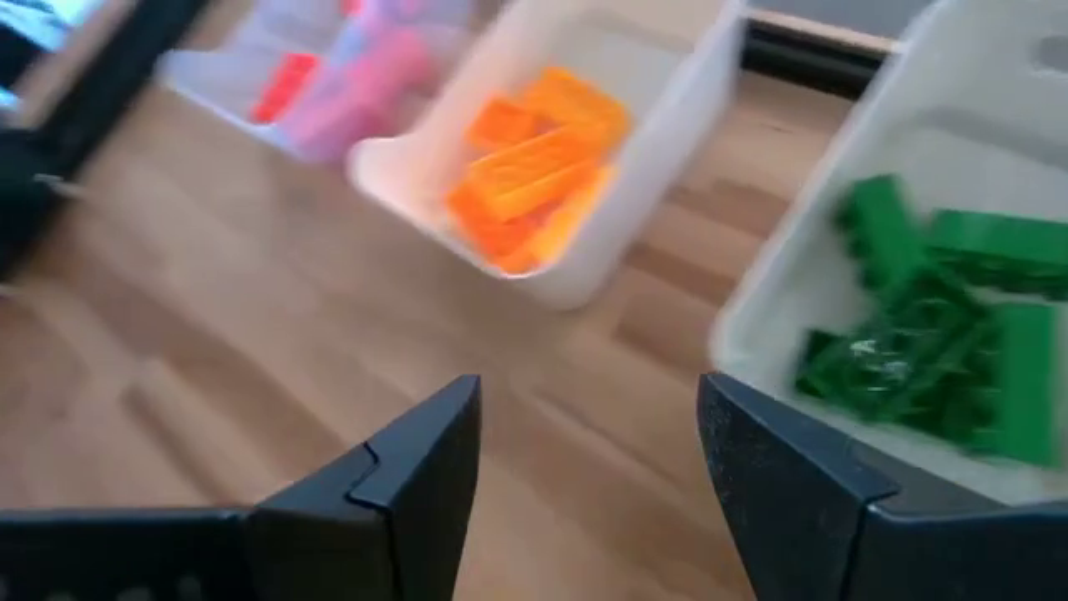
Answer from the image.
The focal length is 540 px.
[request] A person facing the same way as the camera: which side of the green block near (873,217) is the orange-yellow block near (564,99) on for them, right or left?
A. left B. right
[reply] A.
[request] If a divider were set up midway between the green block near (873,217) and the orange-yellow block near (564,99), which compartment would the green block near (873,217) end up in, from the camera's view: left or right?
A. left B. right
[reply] B.
